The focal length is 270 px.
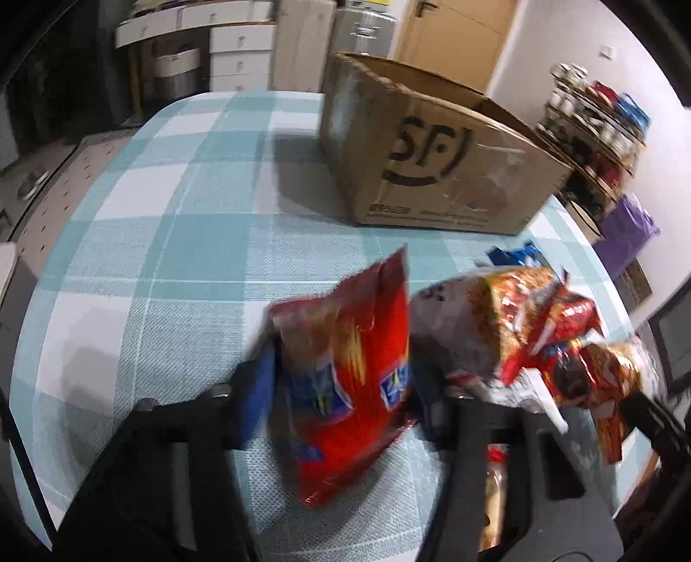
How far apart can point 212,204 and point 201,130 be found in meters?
0.154

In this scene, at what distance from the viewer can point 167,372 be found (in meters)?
0.105

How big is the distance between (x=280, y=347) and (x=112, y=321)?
106 mm

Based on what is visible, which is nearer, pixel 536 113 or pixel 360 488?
pixel 360 488

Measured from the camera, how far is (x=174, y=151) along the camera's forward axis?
218 mm

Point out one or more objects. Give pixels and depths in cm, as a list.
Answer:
- red snack bag (346, 368): 8.3 cm
- SF cardboard box (432, 164): 15.0 cm

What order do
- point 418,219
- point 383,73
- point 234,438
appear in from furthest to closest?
point 383,73
point 418,219
point 234,438

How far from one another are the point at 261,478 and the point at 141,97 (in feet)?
6.722

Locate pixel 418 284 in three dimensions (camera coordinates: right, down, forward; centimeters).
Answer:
(5.2, 0.8, 16.7)

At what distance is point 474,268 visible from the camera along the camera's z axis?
188mm

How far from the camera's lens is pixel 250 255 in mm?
157

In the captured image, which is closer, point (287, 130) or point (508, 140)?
point (508, 140)

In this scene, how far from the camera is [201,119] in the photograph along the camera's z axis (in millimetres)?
272

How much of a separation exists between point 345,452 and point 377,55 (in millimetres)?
1667

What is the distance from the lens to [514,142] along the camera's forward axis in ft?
0.447

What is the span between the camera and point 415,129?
0.129 meters

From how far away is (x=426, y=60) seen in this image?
61.14 inches

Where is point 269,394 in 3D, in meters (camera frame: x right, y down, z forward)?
(-0.025, 0.045, 0.088)
